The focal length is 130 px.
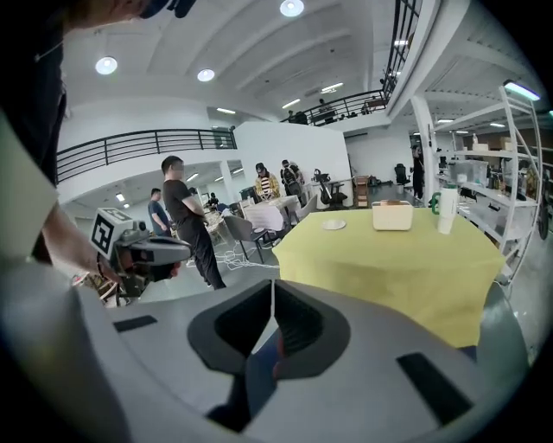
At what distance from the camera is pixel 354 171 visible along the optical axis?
5.328m

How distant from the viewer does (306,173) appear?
13.166 feet

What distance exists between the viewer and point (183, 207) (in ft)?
3.824

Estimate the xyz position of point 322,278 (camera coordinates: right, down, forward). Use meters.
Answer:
(0.239, 0.305, 0.586)

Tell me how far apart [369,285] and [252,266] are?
173.2 centimetres

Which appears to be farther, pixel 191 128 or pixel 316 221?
pixel 191 128

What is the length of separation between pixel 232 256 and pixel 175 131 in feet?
14.573

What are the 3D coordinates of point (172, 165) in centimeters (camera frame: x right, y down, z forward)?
(-109.7, -54.5, 113.5)

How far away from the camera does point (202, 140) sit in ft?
13.610

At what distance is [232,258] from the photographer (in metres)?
2.275

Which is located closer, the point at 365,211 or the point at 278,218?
the point at 365,211

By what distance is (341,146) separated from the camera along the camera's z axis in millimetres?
3197

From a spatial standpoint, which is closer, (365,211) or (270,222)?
(365,211)

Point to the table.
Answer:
[389, 260]

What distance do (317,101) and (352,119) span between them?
451.1cm

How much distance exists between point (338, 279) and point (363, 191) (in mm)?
3518

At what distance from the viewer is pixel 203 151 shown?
13.157 ft

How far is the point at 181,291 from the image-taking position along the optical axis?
5.374ft
